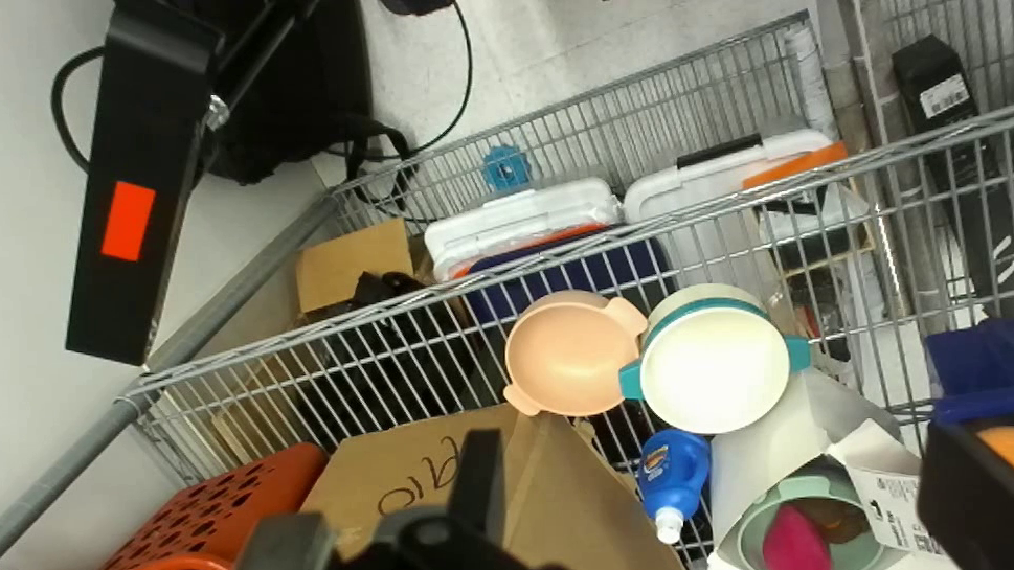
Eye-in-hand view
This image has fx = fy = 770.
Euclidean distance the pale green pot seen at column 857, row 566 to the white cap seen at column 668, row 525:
16.3 centimetres
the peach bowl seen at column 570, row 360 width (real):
11.9 centimetres
